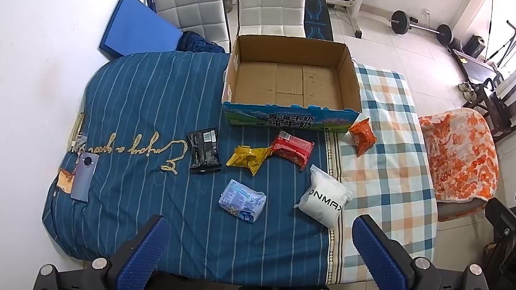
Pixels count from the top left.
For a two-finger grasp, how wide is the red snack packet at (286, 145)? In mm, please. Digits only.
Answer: 59
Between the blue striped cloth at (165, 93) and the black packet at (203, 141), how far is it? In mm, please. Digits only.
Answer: 217
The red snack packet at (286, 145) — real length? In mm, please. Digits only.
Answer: 96
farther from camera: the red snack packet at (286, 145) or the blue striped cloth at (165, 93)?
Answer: blue striped cloth
